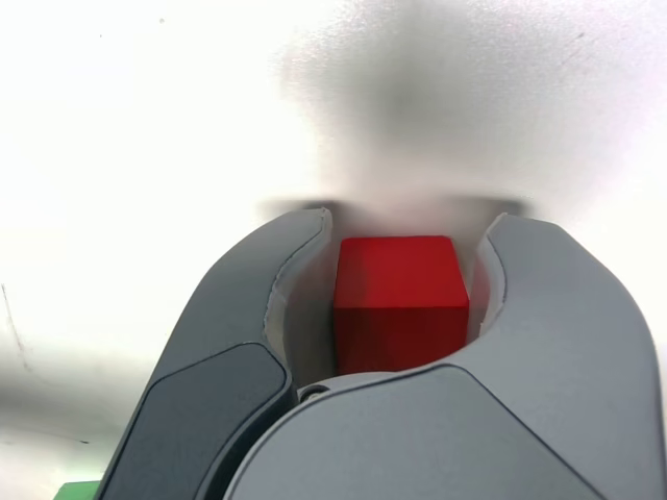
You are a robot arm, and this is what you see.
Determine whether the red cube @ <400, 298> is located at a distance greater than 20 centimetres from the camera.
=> No.
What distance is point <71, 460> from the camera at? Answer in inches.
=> 10.2 inches.
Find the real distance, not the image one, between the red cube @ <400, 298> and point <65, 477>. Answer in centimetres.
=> 28.6 centimetres.
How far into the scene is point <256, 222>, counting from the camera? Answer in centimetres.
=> 15.1 centimetres.
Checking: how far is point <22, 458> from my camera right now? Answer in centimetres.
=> 26.1 centimetres.
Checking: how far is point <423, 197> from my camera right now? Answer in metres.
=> 0.140 metres.
